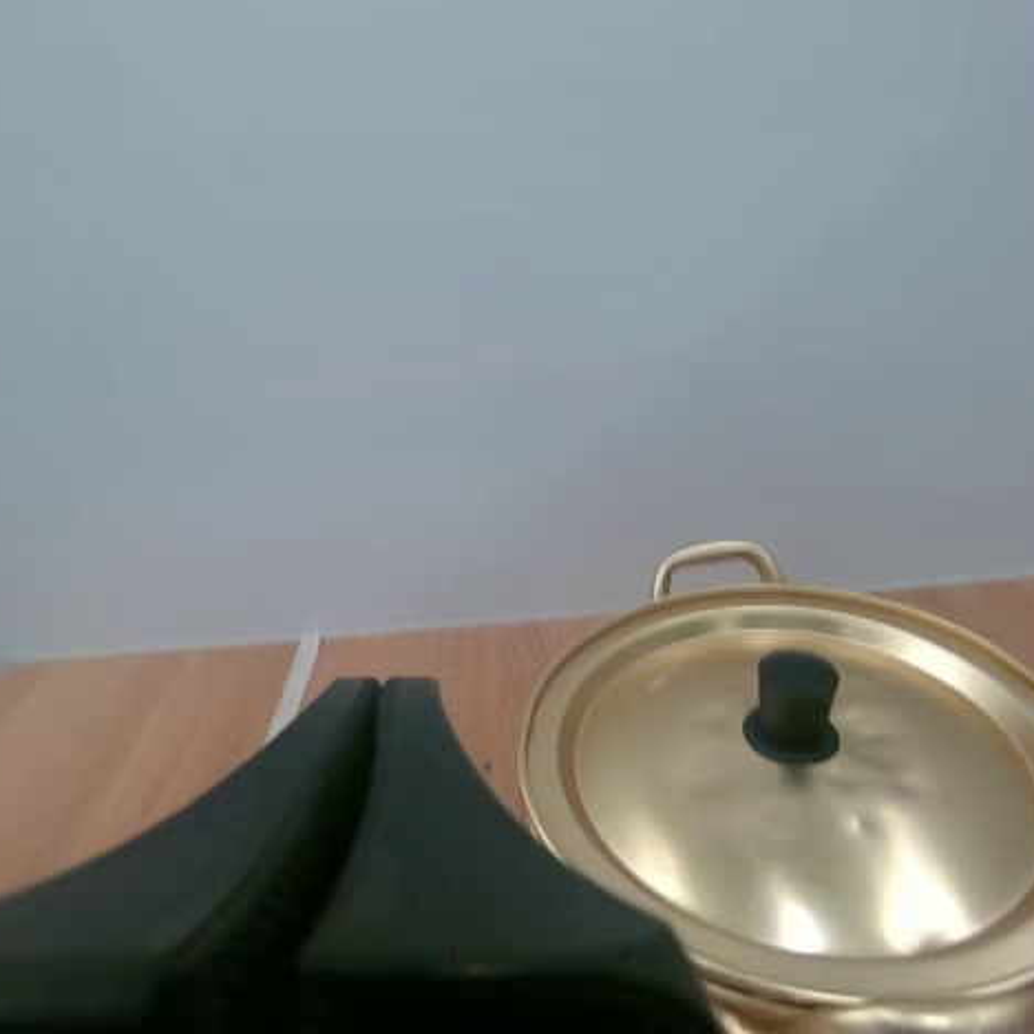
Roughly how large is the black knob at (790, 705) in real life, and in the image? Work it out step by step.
Actual span ≈ 3.3 cm
Edge pixels: (790, 650), (790, 763)
Span in the image = 763 - 650 = 113 px
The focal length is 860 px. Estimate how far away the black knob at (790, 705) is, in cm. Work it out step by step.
Depth = focal length · actual span / span in the image = 860 · 3.3 / 113 = 25.1 cm
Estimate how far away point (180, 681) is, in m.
0.473
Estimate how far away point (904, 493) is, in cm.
44.6
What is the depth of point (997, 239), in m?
0.390
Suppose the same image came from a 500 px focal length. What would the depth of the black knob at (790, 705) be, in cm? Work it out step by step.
Depth = focal length · actual span / span in the image = 500 · 3.3 / 113 = 14.6 cm
